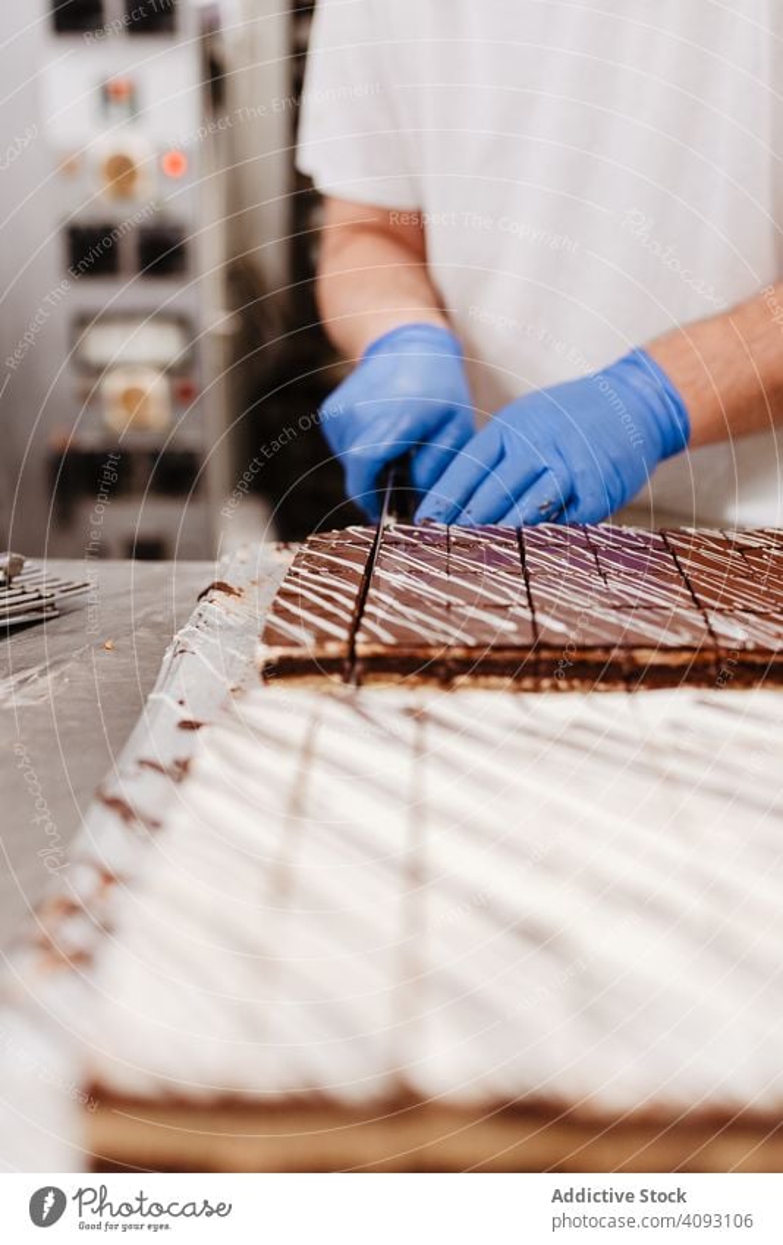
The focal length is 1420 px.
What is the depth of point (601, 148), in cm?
100.6
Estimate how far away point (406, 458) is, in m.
0.97
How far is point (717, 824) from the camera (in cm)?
65.5
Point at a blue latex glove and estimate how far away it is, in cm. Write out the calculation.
Location: (566, 450)
Endpoints: (417, 518), (681, 398)
Size in pixels = √((681 - 417)² + (518 - 398)²) = 290 px
True size ≈ 19.0 cm
Depth = focal length × true size / size in pixels = 1420 × 19.0 / 290 = 93.0 cm
